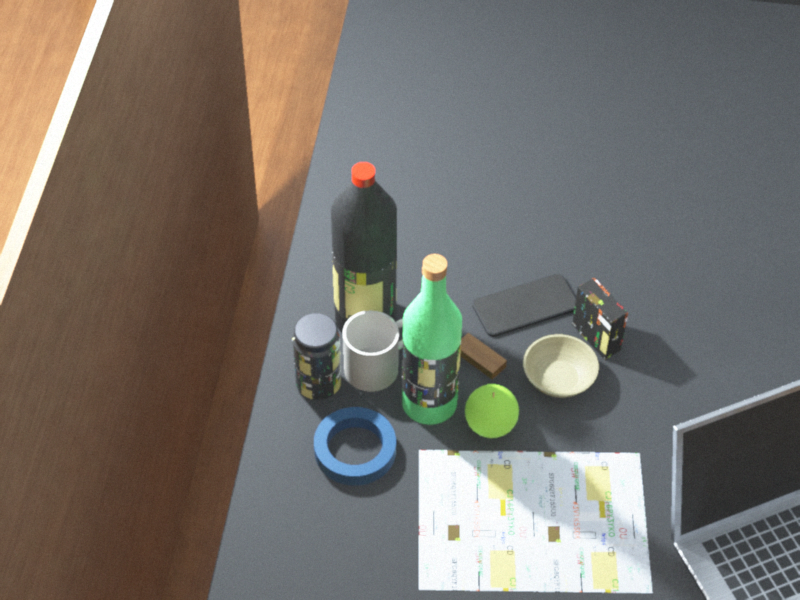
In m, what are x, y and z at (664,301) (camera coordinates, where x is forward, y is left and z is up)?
(2.351, -0.384, -0.002)

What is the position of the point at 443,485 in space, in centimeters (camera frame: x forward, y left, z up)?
(215.6, -5.8, -24.7)

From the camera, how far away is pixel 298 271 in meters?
2.380

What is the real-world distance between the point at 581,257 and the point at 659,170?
0.221 meters

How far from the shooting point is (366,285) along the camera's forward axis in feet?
7.216

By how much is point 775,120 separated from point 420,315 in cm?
83.3

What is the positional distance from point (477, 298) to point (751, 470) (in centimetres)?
48.6

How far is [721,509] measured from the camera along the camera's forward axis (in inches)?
82.29

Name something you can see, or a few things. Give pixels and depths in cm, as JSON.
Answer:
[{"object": "phone", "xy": [524, 305], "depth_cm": 233.4}]

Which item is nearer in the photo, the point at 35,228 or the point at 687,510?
the point at 35,228

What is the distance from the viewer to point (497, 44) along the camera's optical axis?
8.800 feet

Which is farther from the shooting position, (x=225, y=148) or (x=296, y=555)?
(x=225, y=148)

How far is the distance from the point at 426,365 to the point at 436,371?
0.73 inches

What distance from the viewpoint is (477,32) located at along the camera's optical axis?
270.0 cm

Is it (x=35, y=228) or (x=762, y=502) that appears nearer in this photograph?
(x=35, y=228)

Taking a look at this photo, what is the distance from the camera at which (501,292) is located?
92.46 inches

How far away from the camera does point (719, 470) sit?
6.703ft

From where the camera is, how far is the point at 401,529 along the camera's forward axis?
211.4 cm
